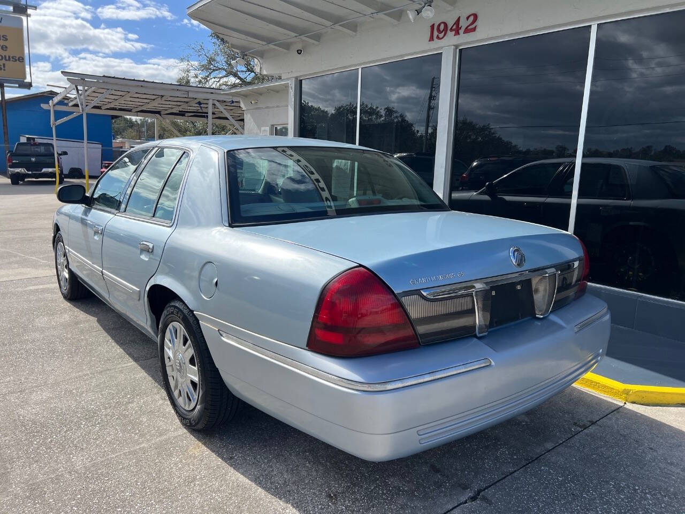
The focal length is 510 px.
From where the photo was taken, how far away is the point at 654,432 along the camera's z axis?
10.3ft

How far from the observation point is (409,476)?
256 cm

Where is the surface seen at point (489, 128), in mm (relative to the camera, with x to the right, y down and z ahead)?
(1796, -1567, 6273)

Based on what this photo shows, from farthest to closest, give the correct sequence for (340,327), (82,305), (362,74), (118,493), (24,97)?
(24,97) > (362,74) > (82,305) > (118,493) > (340,327)

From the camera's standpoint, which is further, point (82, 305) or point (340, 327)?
point (82, 305)

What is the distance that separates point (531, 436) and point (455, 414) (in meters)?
1.22

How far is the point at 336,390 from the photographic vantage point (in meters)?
1.94

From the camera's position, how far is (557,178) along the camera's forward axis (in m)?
5.54

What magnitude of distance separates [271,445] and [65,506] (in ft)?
3.26

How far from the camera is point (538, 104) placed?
18.8 ft

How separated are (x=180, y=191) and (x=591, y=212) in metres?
4.19

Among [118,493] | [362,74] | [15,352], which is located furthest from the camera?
[362,74]

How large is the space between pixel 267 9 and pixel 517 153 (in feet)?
14.0

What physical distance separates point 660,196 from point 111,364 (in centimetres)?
499

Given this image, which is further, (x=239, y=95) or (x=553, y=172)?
(x=239, y=95)

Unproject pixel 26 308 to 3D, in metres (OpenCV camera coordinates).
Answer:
(-3.15, 0.51, 5.11)

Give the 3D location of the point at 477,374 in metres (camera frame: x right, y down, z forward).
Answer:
(0.55, 0.48, 2.08)

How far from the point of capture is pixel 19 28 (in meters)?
33.6

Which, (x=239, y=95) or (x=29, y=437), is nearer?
(x=29, y=437)

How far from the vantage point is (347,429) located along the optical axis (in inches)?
77.2

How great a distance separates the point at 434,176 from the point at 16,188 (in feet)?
72.1

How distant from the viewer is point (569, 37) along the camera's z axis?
5.43 metres

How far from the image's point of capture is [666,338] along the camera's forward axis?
470 cm
